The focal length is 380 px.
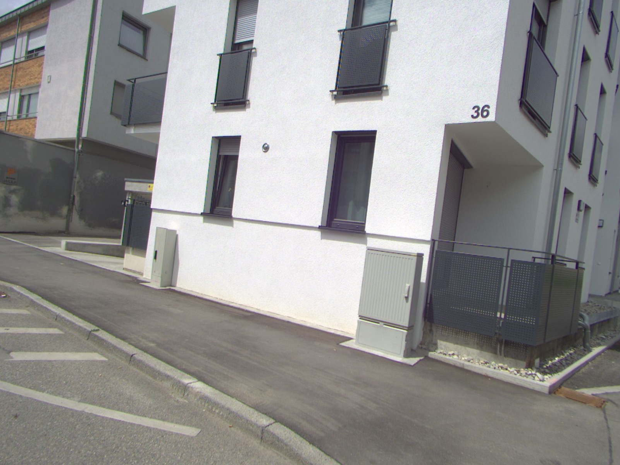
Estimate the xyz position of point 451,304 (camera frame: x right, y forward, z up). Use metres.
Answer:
(1.99, 5.32, -0.97)

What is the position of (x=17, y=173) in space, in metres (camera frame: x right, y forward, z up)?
(-10.48, 13.97, 2.04)

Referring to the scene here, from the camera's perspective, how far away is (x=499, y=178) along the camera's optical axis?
7.33 m

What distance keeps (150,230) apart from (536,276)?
7.75 m

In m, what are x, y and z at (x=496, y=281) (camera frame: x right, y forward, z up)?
(2.47, 5.01, -0.63)

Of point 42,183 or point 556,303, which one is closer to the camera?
point 556,303

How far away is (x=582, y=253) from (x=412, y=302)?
7.74 m

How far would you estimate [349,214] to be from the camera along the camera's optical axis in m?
6.63

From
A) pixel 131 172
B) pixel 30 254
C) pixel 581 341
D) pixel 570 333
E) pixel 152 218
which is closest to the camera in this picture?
pixel 570 333

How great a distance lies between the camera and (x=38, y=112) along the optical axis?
58.7ft

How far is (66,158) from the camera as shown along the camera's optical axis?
1525 centimetres

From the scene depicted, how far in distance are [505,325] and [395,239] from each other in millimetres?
1866

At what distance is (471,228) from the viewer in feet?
24.8

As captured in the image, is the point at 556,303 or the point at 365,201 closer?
the point at 556,303

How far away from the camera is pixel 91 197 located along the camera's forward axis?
53.0 feet

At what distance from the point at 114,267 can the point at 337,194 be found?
6.79 metres

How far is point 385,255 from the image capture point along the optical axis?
529 centimetres

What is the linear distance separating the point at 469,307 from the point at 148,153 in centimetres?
1623

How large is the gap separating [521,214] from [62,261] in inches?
426

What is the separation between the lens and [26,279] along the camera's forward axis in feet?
24.9

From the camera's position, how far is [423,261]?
5.31 meters

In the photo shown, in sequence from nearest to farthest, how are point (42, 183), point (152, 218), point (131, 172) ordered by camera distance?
point (152, 218) → point (42, 183) → point (131, 172)

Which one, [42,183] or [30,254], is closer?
[30,254]
